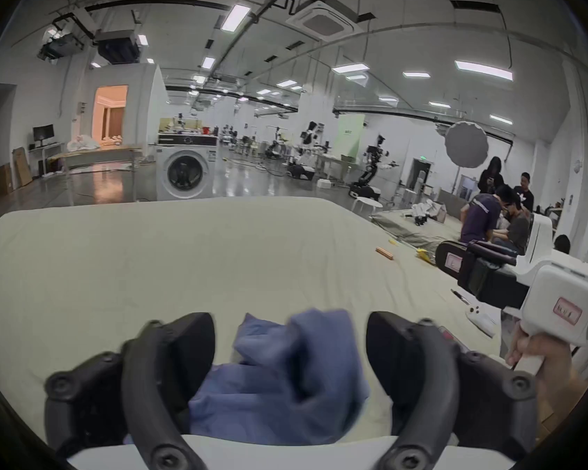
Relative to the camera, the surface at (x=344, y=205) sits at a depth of 12 feet.
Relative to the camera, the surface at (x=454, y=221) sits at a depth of 8 feet.
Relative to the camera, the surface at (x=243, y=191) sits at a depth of 10 feet.
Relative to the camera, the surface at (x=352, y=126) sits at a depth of 16 feet.
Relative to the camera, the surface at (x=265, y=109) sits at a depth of 23 feet.
